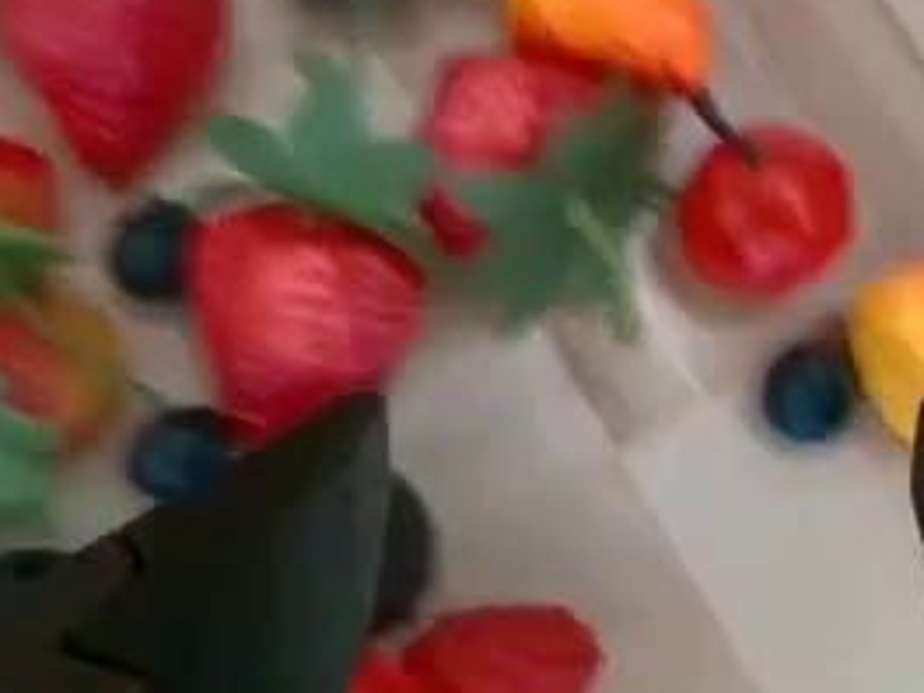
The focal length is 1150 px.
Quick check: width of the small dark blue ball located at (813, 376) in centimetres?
1.3 centimetres
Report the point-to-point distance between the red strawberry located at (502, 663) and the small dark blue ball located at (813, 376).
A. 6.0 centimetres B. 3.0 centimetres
A.
